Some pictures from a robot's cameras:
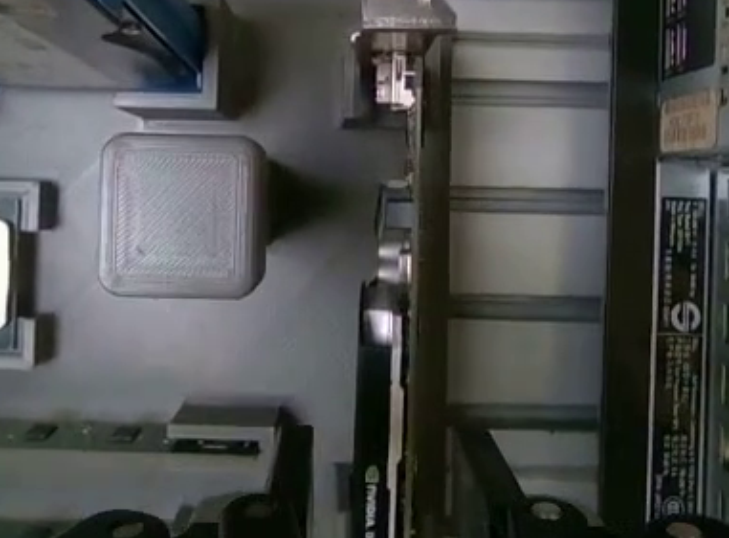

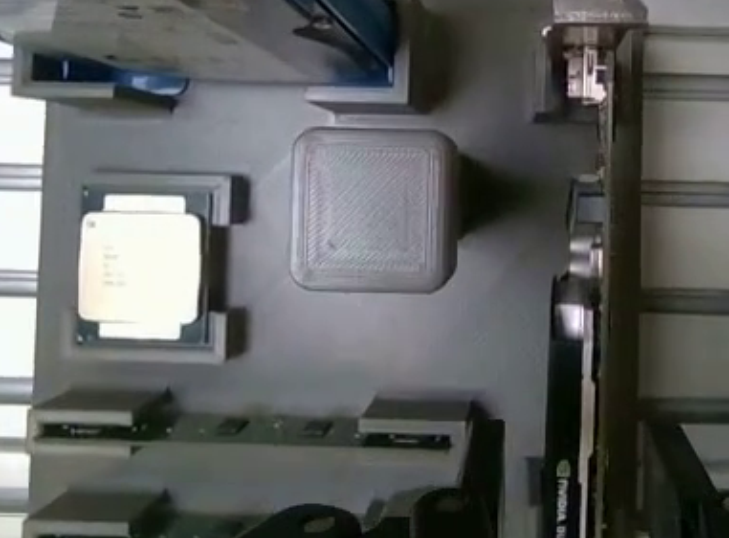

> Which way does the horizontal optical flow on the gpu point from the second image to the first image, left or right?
Left
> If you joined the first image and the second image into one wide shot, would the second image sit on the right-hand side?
No
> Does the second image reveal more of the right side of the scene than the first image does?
No
